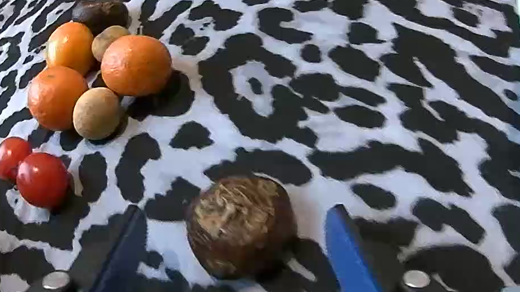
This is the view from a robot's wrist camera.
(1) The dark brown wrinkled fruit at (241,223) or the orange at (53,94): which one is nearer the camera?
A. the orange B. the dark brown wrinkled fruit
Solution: B
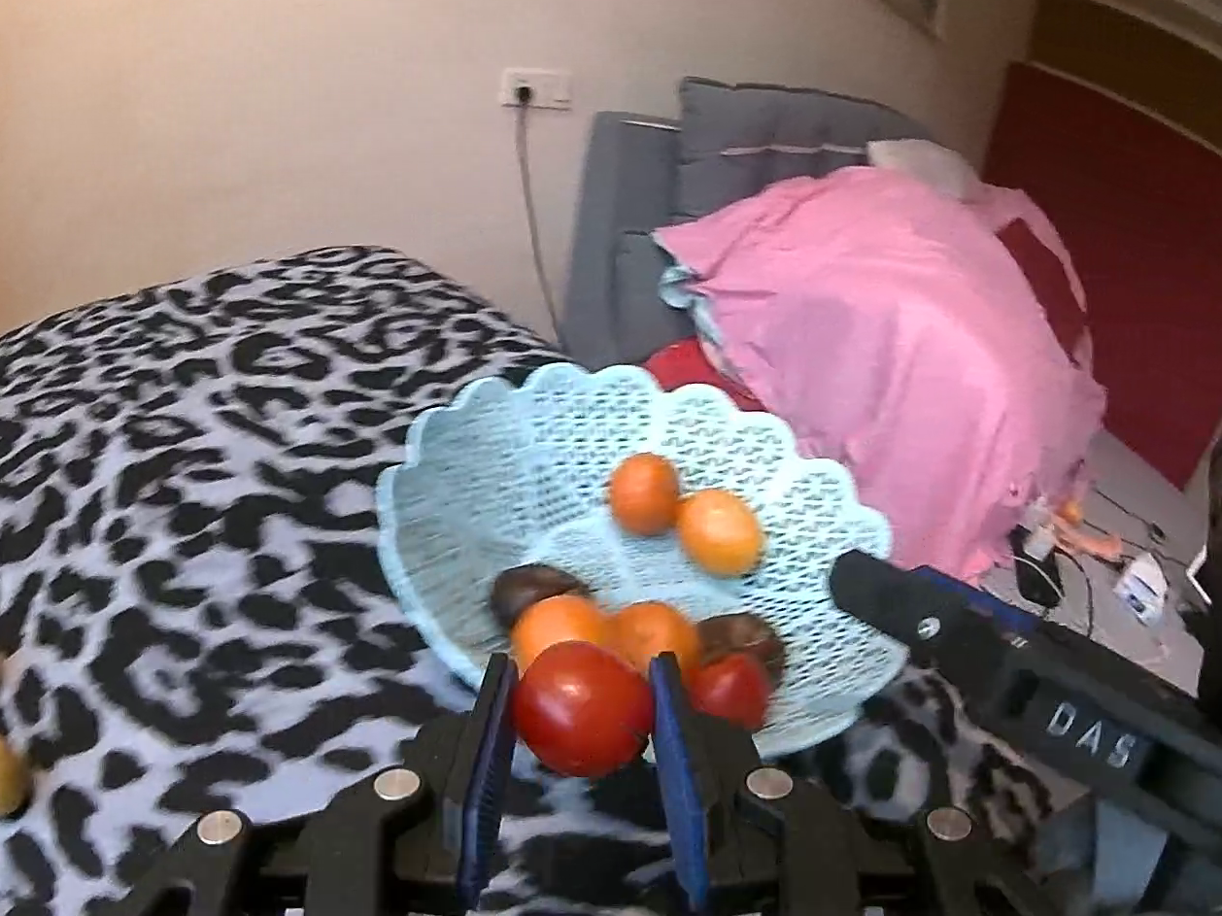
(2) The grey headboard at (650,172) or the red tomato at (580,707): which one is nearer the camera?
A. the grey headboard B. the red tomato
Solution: B
